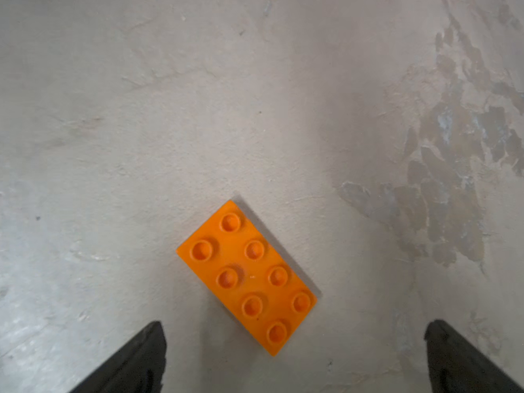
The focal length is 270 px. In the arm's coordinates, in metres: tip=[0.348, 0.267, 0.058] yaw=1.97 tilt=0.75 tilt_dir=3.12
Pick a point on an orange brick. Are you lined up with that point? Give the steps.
Orange brick: pixel (227, 252)
Where the gripper would land if it went straight down: (274, 319)
Offset right in the picture ≈ -0.022 m
Offset up in the picture ≈ 0.028 m
Picture right, in the arm's axes = (cos(yaw), sin(yaw)) = (cos(1.97), sin(1.97)) = (-0.389, 0.921)
Picture up, in the arm's axes = (-sin(yaw), cos(yaw)) = (-0.921, -0.389)
Move = offset right × picture right + offset up × picture up = -0.022 × (-0.389, 0.921) + 0.028 × (-0.921, -0.389) = (-0.017, -0.031) m
New position = tip + move = (0.348, 0.267) + (-0.017, -0.031) = (0.331, 0.236) m
Length of the move = √((-0.017)² + (-0.031)²) = 0.035 m
Lined up (within 0.02 m)? 0.035 ≥ 0.02, so no
